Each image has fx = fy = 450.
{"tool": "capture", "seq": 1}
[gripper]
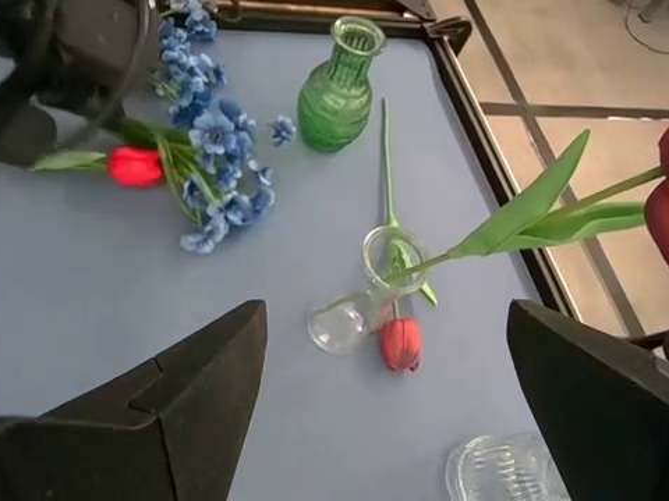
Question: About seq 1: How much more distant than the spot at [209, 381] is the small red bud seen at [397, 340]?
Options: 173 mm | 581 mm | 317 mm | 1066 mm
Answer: 317 mm

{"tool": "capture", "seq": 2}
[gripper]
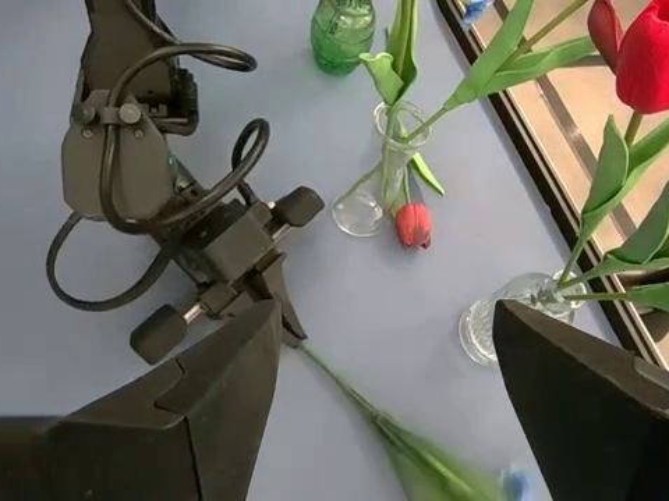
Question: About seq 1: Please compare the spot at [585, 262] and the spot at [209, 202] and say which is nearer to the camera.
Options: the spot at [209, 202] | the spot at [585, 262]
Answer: the spot at [209, 202]

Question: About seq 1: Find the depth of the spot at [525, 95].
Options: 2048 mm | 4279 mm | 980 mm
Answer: 2048 mm

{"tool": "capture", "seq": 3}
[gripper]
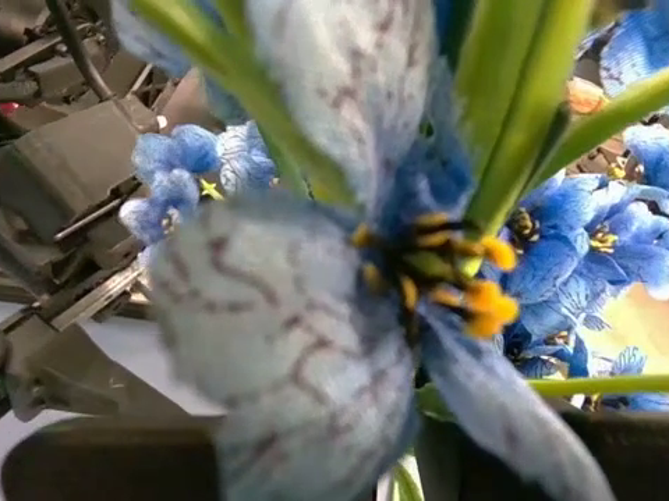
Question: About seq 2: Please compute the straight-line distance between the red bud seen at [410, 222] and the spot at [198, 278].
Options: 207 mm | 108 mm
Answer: 207 mm

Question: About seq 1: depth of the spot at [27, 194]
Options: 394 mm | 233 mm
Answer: 394 mm

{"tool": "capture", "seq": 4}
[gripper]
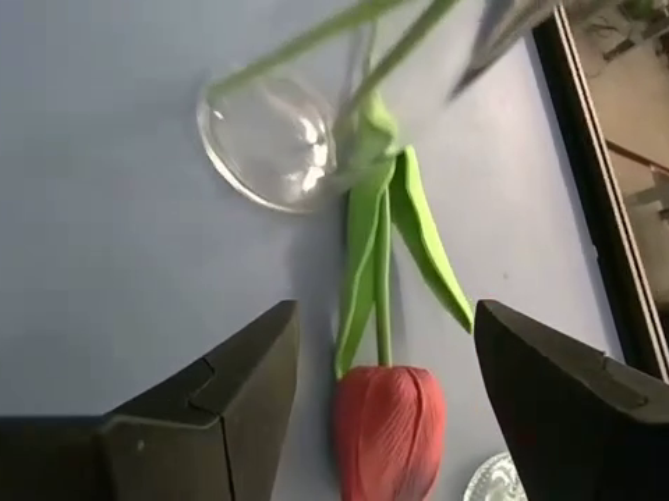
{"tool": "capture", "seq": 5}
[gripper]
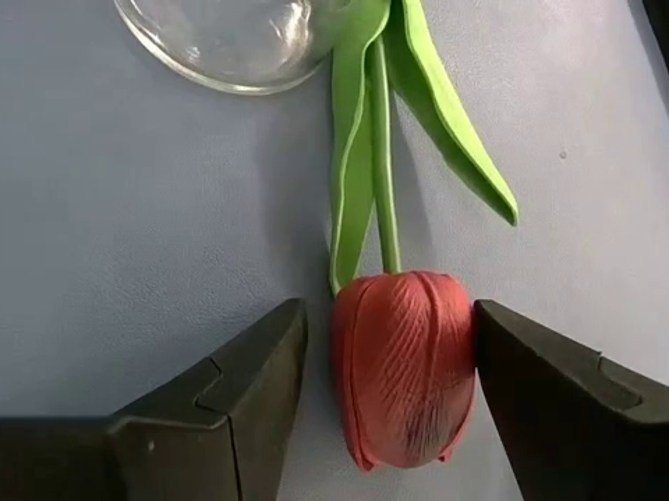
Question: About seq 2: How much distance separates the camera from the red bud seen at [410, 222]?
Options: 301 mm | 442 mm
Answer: 442 mm

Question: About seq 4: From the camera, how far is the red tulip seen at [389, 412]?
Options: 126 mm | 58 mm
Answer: 126 mm

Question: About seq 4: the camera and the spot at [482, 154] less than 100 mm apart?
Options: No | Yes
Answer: No

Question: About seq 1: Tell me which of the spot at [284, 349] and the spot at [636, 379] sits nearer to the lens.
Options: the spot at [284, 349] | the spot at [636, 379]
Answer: the spot at [636, 379]

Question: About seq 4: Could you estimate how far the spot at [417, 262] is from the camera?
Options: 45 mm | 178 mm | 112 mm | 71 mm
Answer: 178 mm

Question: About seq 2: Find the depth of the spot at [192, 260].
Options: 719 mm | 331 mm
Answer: 331 mm

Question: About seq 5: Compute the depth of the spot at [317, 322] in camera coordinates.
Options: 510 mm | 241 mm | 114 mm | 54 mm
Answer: 114 mm

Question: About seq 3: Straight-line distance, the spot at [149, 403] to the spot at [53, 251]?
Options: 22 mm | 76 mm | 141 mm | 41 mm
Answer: 76 mm

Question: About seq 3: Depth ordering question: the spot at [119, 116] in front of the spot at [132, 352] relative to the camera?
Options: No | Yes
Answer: Yes

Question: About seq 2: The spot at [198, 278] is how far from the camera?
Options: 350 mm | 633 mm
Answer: 350 mm

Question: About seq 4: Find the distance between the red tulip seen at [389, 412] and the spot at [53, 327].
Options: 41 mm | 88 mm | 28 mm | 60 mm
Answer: 88 mm

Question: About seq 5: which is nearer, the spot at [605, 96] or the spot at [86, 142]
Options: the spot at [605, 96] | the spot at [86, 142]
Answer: the spot at [86, 142]

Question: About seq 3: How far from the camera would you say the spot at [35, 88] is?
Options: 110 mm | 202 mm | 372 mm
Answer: 202 mm

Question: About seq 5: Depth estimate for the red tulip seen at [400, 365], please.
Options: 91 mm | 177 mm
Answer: 91 mm

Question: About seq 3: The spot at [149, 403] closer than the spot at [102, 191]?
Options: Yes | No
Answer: No

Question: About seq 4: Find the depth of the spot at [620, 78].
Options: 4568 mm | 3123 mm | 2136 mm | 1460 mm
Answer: 3123 mm

